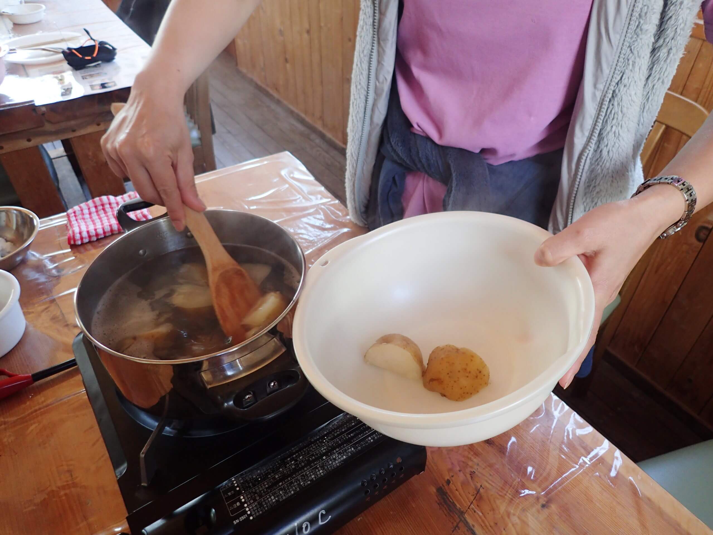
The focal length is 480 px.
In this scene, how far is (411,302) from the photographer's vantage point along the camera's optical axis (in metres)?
0.65

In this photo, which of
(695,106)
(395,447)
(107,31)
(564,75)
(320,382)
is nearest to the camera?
(320,382)

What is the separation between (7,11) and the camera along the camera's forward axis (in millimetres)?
2230

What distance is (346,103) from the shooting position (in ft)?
8.84

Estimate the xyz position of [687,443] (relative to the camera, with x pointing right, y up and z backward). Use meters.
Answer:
(1.00, -0.53, -1.45)

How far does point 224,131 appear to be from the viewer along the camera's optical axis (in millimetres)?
3250

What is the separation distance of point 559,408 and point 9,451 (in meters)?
0.80

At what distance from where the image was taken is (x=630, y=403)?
1.55 m

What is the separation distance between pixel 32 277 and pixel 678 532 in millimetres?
1150

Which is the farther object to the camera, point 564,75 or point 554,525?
point 564,75

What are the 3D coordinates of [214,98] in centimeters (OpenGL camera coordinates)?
(-109, 130, -369)

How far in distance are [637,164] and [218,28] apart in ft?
2.40

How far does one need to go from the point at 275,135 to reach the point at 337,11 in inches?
37.5

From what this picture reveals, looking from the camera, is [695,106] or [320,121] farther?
[320,121]

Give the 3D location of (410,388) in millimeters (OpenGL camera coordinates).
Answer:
(64, -145, -573)

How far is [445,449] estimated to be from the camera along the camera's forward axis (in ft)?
2.21

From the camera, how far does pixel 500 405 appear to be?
40 centimetres

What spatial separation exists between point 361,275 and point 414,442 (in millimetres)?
222

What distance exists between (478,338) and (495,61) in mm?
409

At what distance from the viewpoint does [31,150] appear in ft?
5.33

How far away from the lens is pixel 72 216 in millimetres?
1092

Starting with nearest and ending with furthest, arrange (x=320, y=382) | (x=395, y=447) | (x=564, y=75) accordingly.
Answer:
1. (x=320, y=382)
2. (x=395, y=447)
3. (x=564, y=75)

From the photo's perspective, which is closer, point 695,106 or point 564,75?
point 564,75
